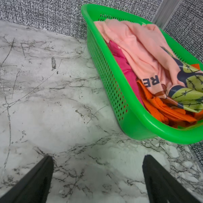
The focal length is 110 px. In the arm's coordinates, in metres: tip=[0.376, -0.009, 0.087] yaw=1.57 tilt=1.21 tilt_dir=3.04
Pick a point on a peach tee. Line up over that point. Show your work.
Peach tee: pixel (137, 47)
Going straight down, the gripper lands at: (83, 180)
Offset right in the picture ≈ 0.064 m
Offset up in the picture ≈ 0.183 m
Picture right, in the arm's axes = (cos(yaw), sin(yaw)) = (cos(1.57), sin(1.57)) = (0.001, 1.000)
Picture up, in the arm's axes = (-sin(yaw), cos(yaw)) = (-1.000, 0.001)
Move = offset right · picture right + offset up · picture up = 0.064 · (0.001, 1.000) + 0.183 · (-1.000, 0.001) = (-0.183, 0.064) m
New position = tip + move = (0.376, -0.009) + (-0.183, 0.064) = (0.193, 0.055) m
Distance to move = √((-0.183)² + 0.064²) = 0.194 m
Lined up to begin with (within 0.02 m)? 0.194 ≥ 0.02, so no
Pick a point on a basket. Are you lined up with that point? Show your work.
Basket: pixel (109, 79)
Going straight down, the gripper lands at: (83, 180)
Offset right in the picture ≈ 0.026 m
Offset up in the picture ≈ 0.148 m
Picture right, in the arm's axes = (cos(yaw), sin(yaw)) = (cos(1.57), sin(1.57)) = (0.001, 1.000)
Picture up, in the arm's axes = (-sin(yaw), cos(yaw)) = (-1.000, 0.001)
Move = offset right · picture right + offset up · picture up = 0.026 · (0.001, 1.000) + 0.148 · (-1.000, 0.001) = (-0.148, 0.026) m
New position = tip + move = (0.376, -0.009) + (-0.148, 0.026) = (0.228, 0.017) m
Distance to move = √((-0.148)² + 0.026²) = 0.150 m
Lined up (within 0.02 m)? 0.150 ≥ 0.02, so no
